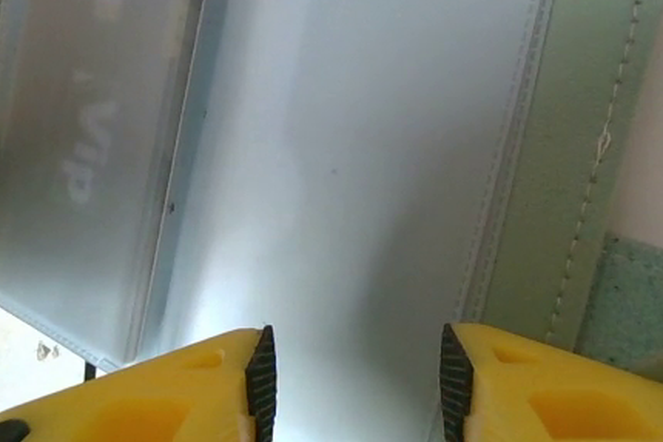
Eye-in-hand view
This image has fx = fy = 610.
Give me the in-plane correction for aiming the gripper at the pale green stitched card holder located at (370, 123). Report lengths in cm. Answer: Right by 0.2 cm / up by 2.7 cm
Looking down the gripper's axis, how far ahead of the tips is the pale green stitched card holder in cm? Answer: Around 2.8 cm
